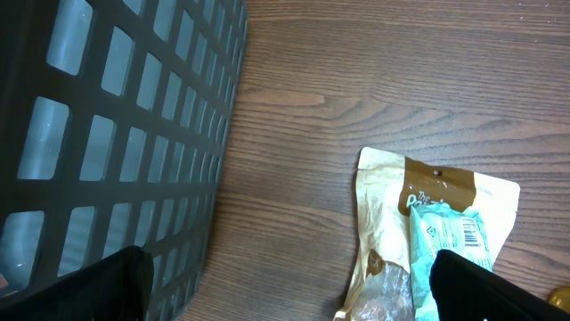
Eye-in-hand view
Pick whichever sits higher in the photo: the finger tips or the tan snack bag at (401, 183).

The tan snack bag at (401, 183).

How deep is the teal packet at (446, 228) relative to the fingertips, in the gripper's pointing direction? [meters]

0.125 m.

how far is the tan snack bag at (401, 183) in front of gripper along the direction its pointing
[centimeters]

16.5 cm.

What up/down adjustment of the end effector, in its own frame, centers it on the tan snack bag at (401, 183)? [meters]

0.066 m down.

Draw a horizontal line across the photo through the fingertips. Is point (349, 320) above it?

No.

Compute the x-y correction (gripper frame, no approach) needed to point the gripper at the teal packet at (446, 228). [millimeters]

138 mm right; 88 mm down.

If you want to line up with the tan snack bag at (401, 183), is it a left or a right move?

Right.

